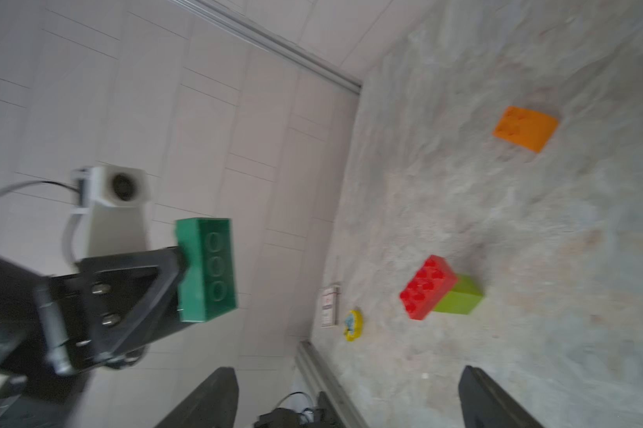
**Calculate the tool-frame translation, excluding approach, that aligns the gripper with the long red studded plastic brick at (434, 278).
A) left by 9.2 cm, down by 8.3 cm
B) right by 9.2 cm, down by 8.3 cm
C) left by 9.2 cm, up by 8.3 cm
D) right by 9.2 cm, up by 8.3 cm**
B)

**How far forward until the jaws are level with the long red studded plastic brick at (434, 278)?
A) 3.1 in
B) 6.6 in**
B)

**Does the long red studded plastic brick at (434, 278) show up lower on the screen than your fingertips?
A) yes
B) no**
B)

